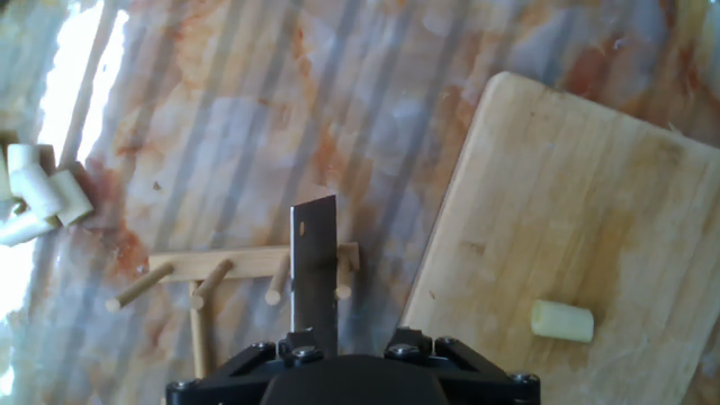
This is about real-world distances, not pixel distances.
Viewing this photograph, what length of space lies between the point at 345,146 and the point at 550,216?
16.5cm

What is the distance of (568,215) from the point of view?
387 mm

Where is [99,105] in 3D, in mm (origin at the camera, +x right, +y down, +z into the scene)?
(-195, -69, 378)

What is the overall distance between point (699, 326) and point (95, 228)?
0.476 m

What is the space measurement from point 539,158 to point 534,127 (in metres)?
0.023

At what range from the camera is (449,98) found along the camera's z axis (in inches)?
15.41

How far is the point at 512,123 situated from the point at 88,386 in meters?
0.384

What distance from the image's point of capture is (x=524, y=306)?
393mm

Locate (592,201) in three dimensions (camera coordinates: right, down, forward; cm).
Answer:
(17.4, 0.3, 38.8)

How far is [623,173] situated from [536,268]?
9.7 centimetres

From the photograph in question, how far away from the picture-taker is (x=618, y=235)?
1.285ft

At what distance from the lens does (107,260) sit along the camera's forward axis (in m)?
0.390

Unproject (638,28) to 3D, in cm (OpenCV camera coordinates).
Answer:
(21.2, -13.0, 39.3)

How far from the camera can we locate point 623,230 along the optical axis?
0.391 m

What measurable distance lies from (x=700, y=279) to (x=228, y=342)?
37.3cm

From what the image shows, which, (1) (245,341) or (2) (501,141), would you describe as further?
(1) (245,341)

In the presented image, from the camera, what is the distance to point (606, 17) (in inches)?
15.40

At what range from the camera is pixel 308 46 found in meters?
0.382

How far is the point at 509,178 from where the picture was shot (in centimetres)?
38.2
